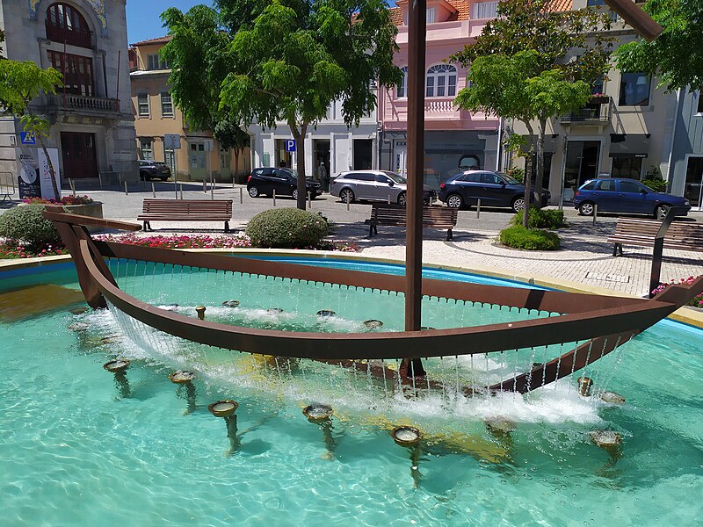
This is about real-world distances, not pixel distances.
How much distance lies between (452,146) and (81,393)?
27.2 m

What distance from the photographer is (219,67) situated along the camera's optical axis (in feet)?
45.8

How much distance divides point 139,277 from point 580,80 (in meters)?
11.5

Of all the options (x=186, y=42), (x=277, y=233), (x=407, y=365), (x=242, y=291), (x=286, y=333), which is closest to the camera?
(x=286, y=333)

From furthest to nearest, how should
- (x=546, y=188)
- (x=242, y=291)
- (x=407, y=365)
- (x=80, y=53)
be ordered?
(x=80, y=53)
(x=546, y=188)
(x=242, y=291)
(x=407, y=365)

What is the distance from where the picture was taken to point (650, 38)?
3.57 meters

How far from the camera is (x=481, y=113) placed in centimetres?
2927

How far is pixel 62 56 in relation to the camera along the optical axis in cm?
3238

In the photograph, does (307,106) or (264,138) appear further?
(264,138)

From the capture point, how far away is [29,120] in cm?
1580

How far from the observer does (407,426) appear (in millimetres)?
4852

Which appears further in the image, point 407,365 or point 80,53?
point 80,53

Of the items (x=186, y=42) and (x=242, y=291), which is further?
(x=186, y=42)

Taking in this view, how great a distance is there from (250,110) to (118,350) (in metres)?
9.06

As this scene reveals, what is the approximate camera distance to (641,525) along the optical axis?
3.75m

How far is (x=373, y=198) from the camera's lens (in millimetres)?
25688

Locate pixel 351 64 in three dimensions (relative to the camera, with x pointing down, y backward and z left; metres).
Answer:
(-4.97, -14.00, 0.01)

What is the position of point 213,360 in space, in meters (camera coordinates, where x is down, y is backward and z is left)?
(1.10, -6.33, 1.56)

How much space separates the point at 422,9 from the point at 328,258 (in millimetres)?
7166

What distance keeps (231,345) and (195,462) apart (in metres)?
1.19

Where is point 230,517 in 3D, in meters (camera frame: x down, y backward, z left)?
(1.76, -3.87, 0.83)

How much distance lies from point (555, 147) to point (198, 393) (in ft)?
83.2

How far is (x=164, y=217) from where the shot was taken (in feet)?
50.2
